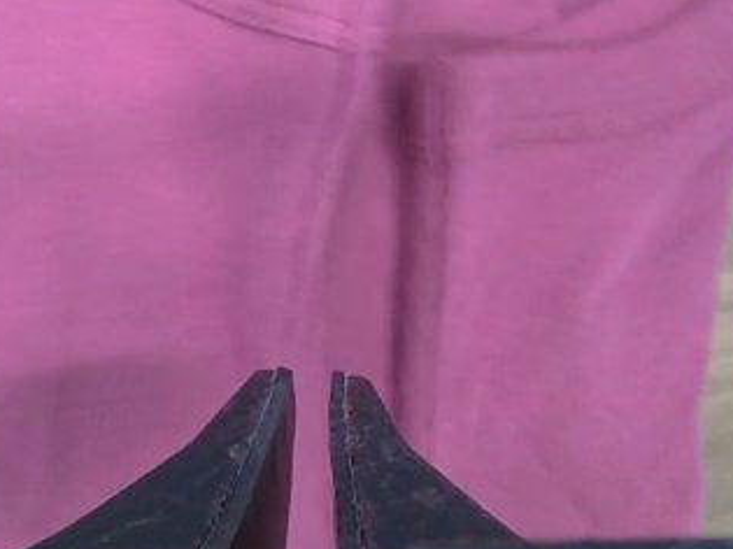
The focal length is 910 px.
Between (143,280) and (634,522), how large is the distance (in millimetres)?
136

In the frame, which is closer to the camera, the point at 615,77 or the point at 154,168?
the point at 154,168

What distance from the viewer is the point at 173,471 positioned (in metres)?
0.10

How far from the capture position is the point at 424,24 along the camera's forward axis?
204 mm

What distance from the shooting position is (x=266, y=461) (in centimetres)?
11.1

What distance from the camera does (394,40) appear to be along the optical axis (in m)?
0.20

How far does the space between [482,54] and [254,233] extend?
0.07 metres

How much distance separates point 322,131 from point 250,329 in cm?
4.5

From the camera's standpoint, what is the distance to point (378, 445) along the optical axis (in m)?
0.11

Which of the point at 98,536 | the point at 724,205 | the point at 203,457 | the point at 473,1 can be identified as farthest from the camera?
the point at 724,205

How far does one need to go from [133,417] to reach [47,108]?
0.215 feet

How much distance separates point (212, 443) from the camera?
0.11 m

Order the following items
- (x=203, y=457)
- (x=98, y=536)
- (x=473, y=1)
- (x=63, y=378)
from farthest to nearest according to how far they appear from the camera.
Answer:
(x=473, y=1) > (x=63, y=378) > (x=203, y=457) > (x=98, y=536)

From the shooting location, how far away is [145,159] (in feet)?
0.61

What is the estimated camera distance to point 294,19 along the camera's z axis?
7.51 inches

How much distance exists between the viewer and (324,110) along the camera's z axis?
19.5cm

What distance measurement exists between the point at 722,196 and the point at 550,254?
0.05 meters

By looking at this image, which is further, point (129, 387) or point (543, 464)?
point (543, 464)

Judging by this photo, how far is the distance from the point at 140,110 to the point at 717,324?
6.13 inches

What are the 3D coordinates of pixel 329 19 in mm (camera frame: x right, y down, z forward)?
(-8, -54, 192)

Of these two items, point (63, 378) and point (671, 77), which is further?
point (671, 77)

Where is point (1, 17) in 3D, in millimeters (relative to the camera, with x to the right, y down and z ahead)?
(-71, -50, 175)

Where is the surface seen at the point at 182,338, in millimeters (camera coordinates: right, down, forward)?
(-39, 13, 191)
